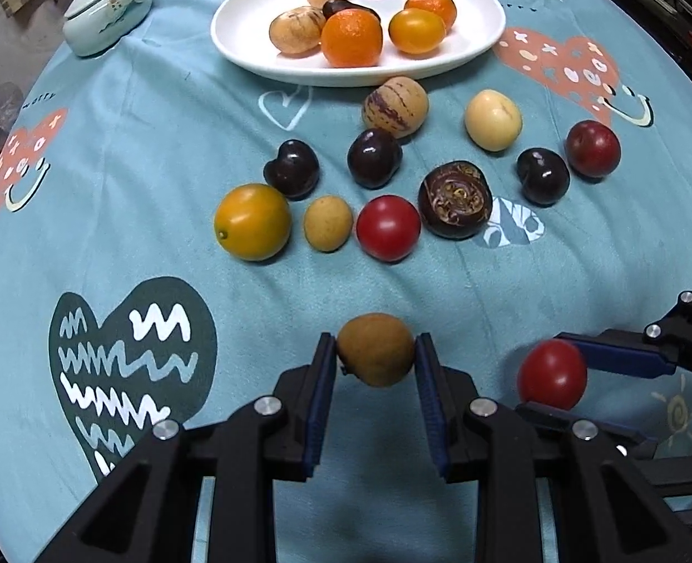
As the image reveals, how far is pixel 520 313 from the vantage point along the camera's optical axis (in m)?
0.159

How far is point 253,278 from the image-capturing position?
0.175 m

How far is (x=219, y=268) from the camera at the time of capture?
0.584ft

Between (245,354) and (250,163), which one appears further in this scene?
(250,163)

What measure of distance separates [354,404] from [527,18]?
0.387m

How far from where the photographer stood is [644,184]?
0.177 metres

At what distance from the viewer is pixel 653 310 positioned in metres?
0.149

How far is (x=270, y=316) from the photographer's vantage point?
16.8 centimetres

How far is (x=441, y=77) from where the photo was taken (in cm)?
20.8

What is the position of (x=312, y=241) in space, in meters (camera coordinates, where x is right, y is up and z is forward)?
(-0.016, 0.019, 0.168)

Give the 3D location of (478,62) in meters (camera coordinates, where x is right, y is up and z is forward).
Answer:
(0.104, 0.175, 0.218)

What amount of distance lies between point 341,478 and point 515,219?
0.164m

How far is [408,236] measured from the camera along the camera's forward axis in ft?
0.517

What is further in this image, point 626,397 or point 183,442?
point 626,397

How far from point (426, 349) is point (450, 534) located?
10.3 cm

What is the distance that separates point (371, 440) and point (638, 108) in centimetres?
35.2

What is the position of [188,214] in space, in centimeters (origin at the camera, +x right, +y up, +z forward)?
(-9.7, 3.9, 19.1)

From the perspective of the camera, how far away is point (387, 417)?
0.487 feet

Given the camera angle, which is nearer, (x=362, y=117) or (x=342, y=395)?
(x=342, y=395)

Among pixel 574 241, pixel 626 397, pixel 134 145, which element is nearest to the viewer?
pixel 626 397

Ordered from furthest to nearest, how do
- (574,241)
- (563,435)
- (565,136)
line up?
(565,136), (574,241), (563,435)

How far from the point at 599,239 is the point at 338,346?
17.2 cm

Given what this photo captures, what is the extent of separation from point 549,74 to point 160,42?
1.284 feet
